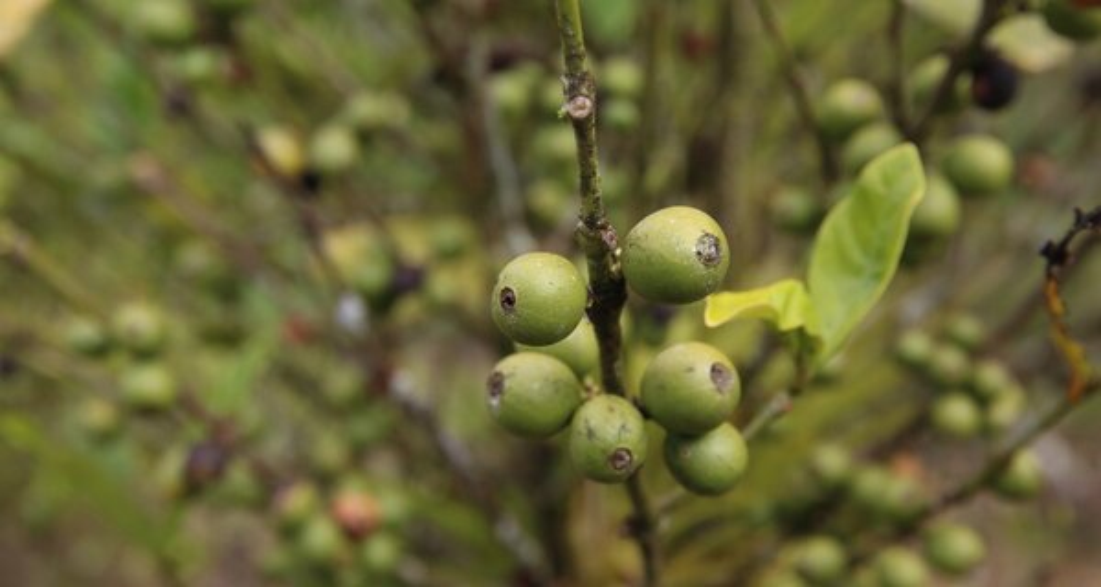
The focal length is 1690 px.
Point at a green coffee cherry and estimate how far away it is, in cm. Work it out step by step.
Location: (690, 387)
Edges: (643, 393), (740, 382)
Size in pixels = √((740 - 643)² + (393 - 382)²) = 98 px
True size ≈ 1.3 cm
Distance = focal length · true size / size in pixels = 1690 · 1.3 / 98 = 22.4 cm
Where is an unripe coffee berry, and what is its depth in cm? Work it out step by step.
Location: (676, 255)
Edges: (622, 266), (727, 246)
Size in pixels = √((727 - 622)² + (266 - 246)²) = 107 px
True size ≈ 1.3 cm
Distance = focal length · true size / size in pixels = 1690 · 1.3 / 107 = 20.5 cm
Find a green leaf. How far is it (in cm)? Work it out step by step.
Location: (863, 244)
Edges: (819, 360), (907, 143)
Size in pixels = √((907 - 819)² + (360 - 143)²) = 234 px
True size ≈ 3.5 cm
Distance = focal length · true size / size in pixels = 1690 · 3.5 / 234 = 25.3 cm
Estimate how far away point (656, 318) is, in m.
0.322
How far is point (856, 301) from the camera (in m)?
0.252
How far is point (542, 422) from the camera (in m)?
0.232
